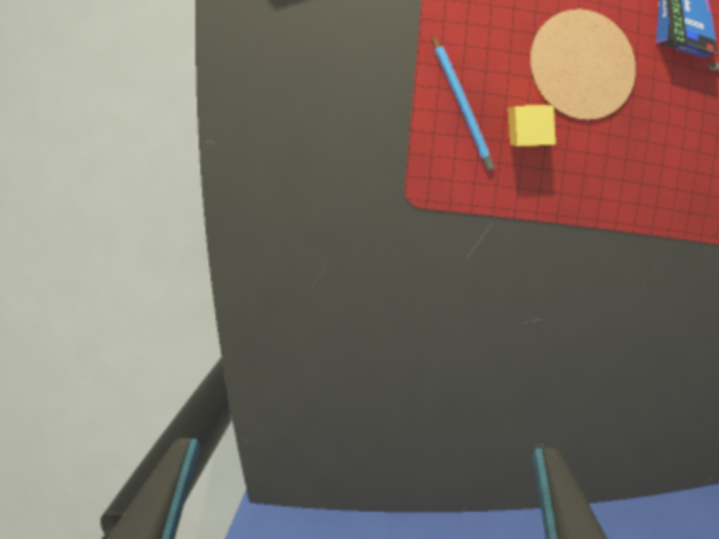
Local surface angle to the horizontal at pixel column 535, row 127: 0 deg
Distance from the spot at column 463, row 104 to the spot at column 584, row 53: 11.4 cm
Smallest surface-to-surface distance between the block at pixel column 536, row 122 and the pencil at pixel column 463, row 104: 2.0 cm
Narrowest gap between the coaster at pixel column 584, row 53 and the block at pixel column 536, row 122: 0.6 cm
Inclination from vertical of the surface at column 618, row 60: 90 deg
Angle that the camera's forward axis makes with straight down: 18 deg
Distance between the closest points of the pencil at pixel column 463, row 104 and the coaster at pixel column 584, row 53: 6.0 cm
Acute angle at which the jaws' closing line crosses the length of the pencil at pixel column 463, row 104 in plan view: 66 deg
